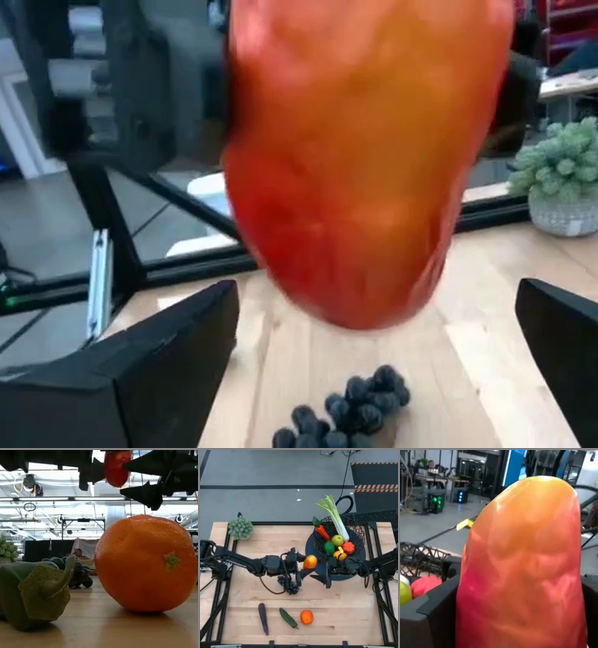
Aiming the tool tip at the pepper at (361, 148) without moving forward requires one centimetre to the left and four centimetres up.
